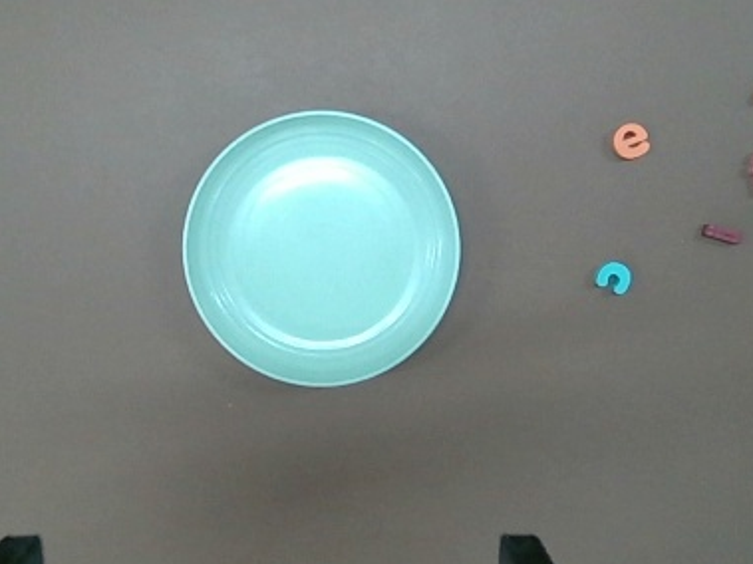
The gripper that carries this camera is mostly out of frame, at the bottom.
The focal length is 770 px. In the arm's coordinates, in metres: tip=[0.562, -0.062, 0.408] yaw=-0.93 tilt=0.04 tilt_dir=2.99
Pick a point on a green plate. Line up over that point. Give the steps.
Green plate: pixel (322, 243)
Where the gripper would land: (324, 280)
Offset right in the image ≈ 0.000 m
Offset up in the image ≈ 0.028 m
Image right, in the arm's axes = (cos(yaw), sin(yaw)) = (cos(-0.93), sin(-0.93)) = (0.598, -0.802)
Image up, in the arm's axes = (-sin(yaw), cos(yaw)) = (0.802, 0.598)
Move = offset right * image right + offset up * image up = 0.000 * (0.598, -0.802) + 0.028 * (0.802, 0.598) = (0.022, 0.017) m
Goal = tip + move = (0.562, -0.062) + (0.022, 0.017) = (0.584, -0.045) m
Distance to move = sqrt(0.022^2 + 0.017^2) = 0.028 m
Already lined up (within 0.02 m)? 0.028 >= 0.02, so no
